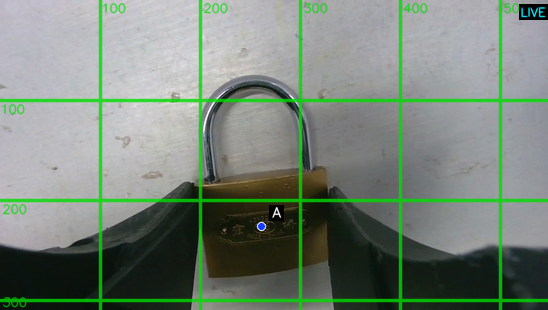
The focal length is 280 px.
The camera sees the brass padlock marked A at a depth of 13.5cm.
